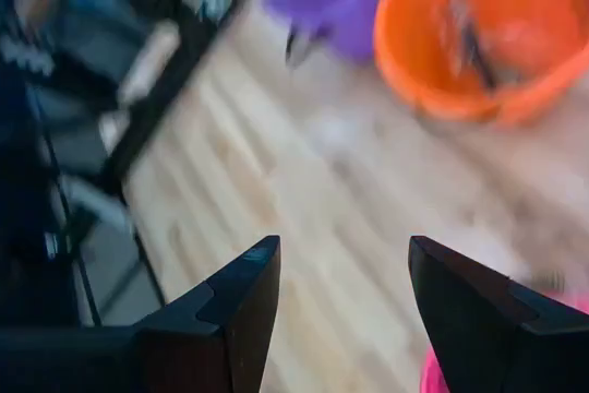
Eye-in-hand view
From the hand's current position, the orange bucket at column 545, row 37 is to the right.
In the eye-in-hand camera, the up/down gap between the gripper's aim and the orange bucket at column 545, row 37 is 7.7 cm up.
In the camera picture, the vertical way to aim at the purple bucket at column 335, row 22 is up.
Ignoring sideways offset, the orange bucket at column 545, row 37 is ahead of the fingertips along the approach axis by 25.8 cm.
